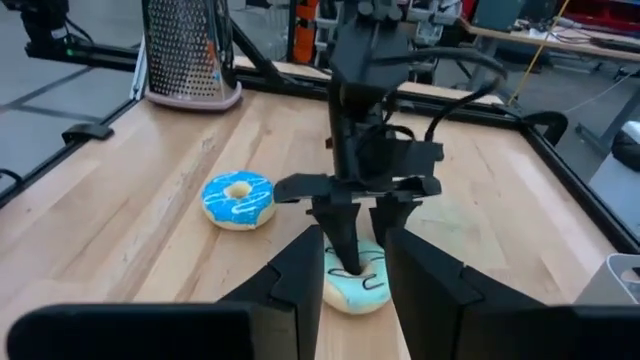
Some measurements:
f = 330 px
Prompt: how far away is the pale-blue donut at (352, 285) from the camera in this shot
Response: I'd estimate 28.6 centimeters.

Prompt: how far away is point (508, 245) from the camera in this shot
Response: I'd estimate 38.9 centimeters.

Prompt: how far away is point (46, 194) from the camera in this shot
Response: I'd estimate 36.3 centimeters.

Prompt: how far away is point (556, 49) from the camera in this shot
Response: I'd estimate 181.9 centimeters.

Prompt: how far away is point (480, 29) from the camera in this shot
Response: I'd estimate 180.5 centimeters.

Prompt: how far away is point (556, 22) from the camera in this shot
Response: I'd estimate 195.3 centimeters.

